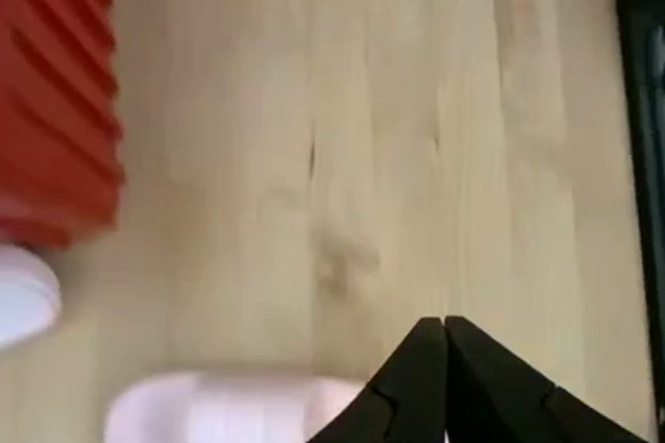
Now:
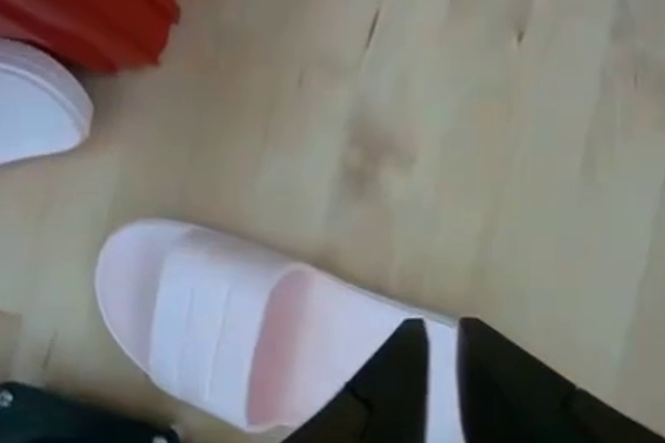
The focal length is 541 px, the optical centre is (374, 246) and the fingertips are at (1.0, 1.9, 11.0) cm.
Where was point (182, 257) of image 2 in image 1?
[205, 403]
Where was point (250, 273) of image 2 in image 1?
[279, 401]
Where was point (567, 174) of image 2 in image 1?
[503, 244]
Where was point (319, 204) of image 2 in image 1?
[303, 318]
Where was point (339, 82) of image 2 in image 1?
[293, 208]
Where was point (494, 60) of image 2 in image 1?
[421, 165]
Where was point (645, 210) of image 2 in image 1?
[568, 259]
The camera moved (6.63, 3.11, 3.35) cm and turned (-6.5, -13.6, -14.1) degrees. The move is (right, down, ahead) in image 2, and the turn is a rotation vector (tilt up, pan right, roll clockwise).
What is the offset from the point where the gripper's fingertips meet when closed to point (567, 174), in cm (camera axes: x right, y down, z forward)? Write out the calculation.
In image 1: (503, 244)
Lens distortion: small
Corrected for the turn = (503, 244) rotated by (6.5, 13.6, 14.1) degrees = (653, 231)
Parallax in x = 653 − 567 = 86 px
Pixels from centre = 653 − 374 = 279 px
Depth = (focal length × move right − pixels from centre × move ahead) ÷ parallax = (541 × 6.63 − 279 × 3.35) ÷ 86 = (3586.83 − 934.65) ÷ 86 = 2652.18 ÷ 86 = 30.8 cm
Right of the camera = (x − centre x) × depth ÷ focal length = (567 − 374) × 30.8 ÷ 541 = 11.0 cm
Down from the camera = (y − centre y) × depth ÷ focal length = (174 − 246) × 30.8 ÷ 541 = -4.1 cm
Offset = (right, down, depth) − fingertips = (11.0, -4.1, 30.8) − (1.0, 1.9, 11.0) = (10.0, -6.0, 19.8) cm
If I closed now, would that point be between the fingertips? no
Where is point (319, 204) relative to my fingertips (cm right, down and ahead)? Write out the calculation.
In image 1: (303, 318)
Lens distortion: small
Corrected for the turn = (303, 318) rotated by (6.5, 13.6, 14.1) degrees = (423, 253)
Parallax in x = 423 − 319 = 104 px
Pixels from centre = 423 − 374 = 49 px
Depth = (focal length × move right − pixels from centre × move ahead) ÷ parallax = (541 × 6.63 − 49 × 3.35) ÷ 104 = (3586.83 − 164.15) ÷ 104 = 3422.68 ÷ 104 = 32.9 cm
Right of the camera = (x − centre x) × depth ÷ focal length = (319 − 374) × 32.9 ÷ 541 = -3.3 cm
Down from the camera = (y − centre y) × depth ÷ focal length = (204 − 246) × 32.9 ÷ 541 = -2.6 cm
Offset = (right, down, depth) − fingertips = (-3.3, -2.6, 32.9) − (1.0, 1.9, 11.0) = (-4.3, -4.5, 21.9) cm
If I closed now, would that point be between the fingertips? no
